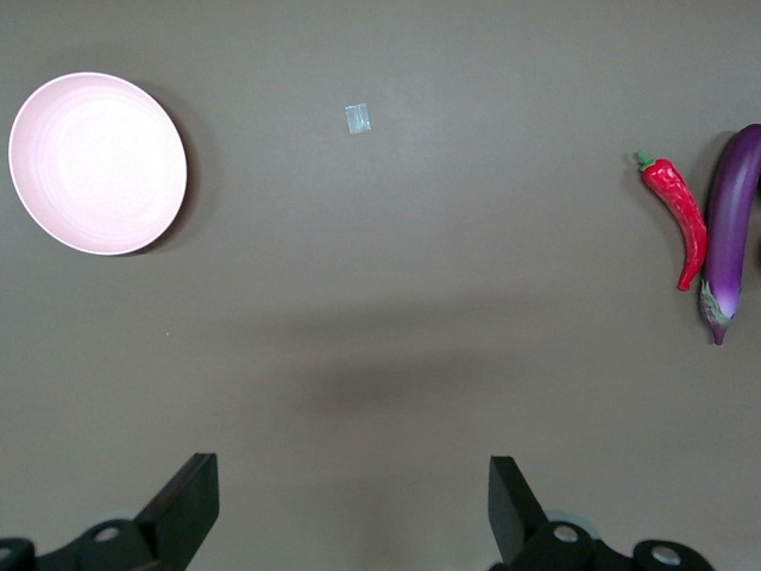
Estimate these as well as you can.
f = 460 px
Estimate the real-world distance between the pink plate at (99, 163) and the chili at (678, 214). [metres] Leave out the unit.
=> 0.669
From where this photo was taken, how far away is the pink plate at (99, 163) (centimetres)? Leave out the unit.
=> 52.8
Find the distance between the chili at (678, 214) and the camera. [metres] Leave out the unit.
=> 0.523
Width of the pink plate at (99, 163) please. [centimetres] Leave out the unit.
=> 19.5
